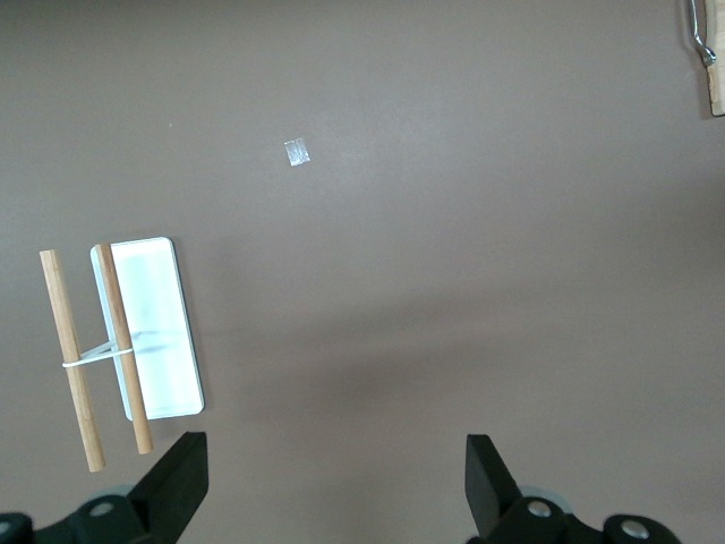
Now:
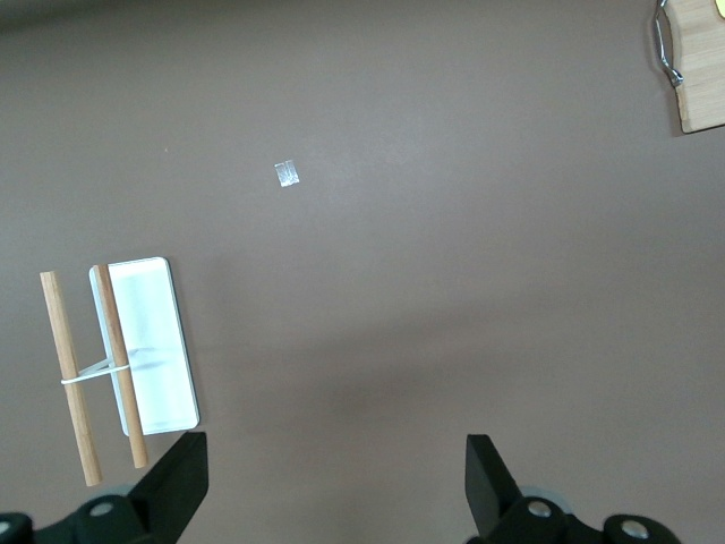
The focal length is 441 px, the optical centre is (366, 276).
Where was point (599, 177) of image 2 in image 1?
[622, 161]
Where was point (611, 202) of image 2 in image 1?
[633, 187]
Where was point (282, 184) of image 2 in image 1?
[292, 162]
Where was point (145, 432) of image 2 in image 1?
[149, 417]
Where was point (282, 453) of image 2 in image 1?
[288, 440]
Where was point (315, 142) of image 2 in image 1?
[327, 119]
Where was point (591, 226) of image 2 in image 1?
[612, 212]
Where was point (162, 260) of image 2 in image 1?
[166, 240]
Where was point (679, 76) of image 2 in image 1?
[712, 55]
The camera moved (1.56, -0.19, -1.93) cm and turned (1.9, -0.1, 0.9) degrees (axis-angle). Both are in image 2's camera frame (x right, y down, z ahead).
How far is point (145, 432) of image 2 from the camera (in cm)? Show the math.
Same point in image 1: (149, 417)
Lens distortion: small
Without the rotation = (149, 417) rotated by (-1.9, 0.1, -0.9) degrees = (150, 437)
Shift in x = 150 - 145 = 5 px, too small to triangulate
Estimated depth ~ 59.6 cm
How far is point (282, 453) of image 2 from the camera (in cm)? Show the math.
Same point in image 1: (288, 440)
Lens distortion: small
Without the rotation = (288, 440) rotated by (-1.9, 0.1, -0.9) degrees = (291, 458)
Shift in x = 291 - 282 = 9 px, too small to triangulate
Estimated depth ~ 60.6 cm
